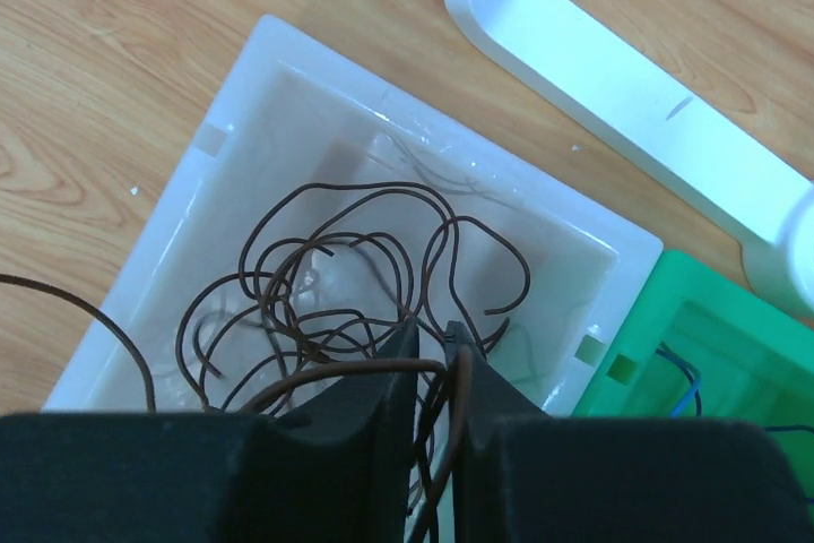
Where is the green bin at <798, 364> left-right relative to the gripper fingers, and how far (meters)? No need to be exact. 0.10m right
